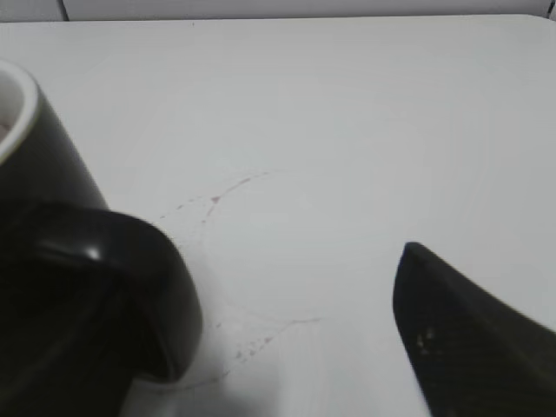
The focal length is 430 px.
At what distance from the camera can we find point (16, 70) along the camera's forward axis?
0.11m

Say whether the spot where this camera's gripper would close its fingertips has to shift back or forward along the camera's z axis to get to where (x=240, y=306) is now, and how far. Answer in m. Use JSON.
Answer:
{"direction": "forward", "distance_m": 0.034}

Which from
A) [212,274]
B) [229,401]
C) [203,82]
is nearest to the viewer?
[229,401]

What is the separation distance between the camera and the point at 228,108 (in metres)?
0.25

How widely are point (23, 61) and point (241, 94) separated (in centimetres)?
16.5

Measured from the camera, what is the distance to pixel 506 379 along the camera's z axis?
0.07 m

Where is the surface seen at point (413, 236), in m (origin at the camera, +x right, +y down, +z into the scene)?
(0.055, 0.018, 0.176)

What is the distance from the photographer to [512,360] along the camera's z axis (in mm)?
69

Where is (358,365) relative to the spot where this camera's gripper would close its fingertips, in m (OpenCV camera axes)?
(0.026, 0.030, 0.017)

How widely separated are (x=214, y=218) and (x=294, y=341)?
67 mm

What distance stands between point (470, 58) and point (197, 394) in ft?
0.87

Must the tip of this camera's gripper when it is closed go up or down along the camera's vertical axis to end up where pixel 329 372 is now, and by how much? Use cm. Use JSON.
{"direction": "down", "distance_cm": 3.2}

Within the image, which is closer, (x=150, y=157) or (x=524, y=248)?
(x=524, y=248)

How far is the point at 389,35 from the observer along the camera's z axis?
0.32 metres

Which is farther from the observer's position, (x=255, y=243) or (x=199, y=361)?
(x=255, y=243)

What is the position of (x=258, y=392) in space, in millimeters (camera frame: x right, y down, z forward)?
(-7, 62, 133)

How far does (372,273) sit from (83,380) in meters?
0.11

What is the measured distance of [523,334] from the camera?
78 mm

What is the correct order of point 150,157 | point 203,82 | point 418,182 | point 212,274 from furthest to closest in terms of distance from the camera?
point 203,82 > point 150,157 > point 418,182 > point 212,274

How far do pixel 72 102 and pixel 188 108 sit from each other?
73 millimetres

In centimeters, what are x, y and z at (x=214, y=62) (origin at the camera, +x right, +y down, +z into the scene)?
(-4.5, -8.9, 29.4)

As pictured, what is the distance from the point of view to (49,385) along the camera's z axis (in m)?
0.07

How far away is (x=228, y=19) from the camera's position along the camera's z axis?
345mm

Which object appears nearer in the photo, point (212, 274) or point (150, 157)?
point (212, 274)

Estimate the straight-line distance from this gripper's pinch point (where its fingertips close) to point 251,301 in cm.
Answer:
3.9

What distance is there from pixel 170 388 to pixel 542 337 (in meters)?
0.11

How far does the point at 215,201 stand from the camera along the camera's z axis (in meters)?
0.20
